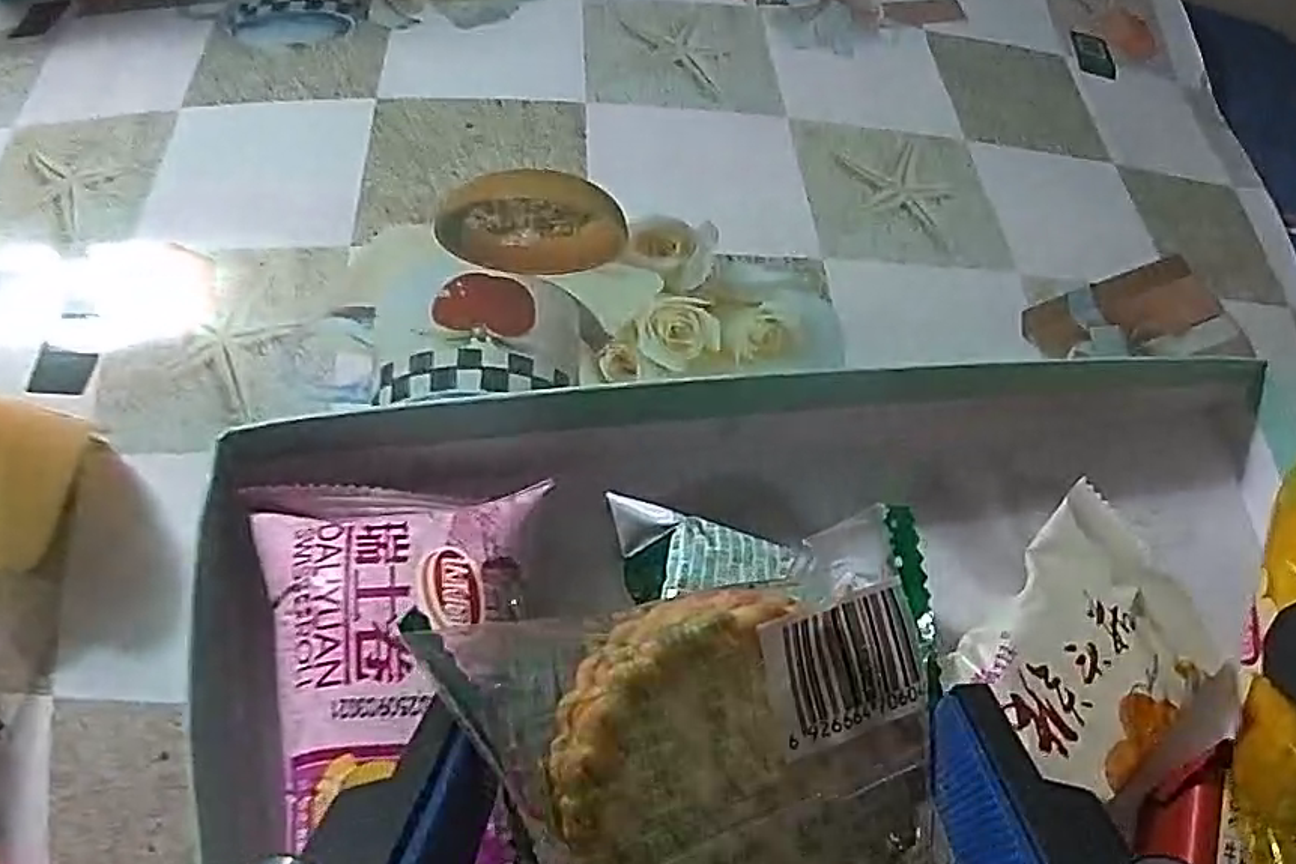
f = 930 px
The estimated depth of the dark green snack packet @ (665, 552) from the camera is 188mm.
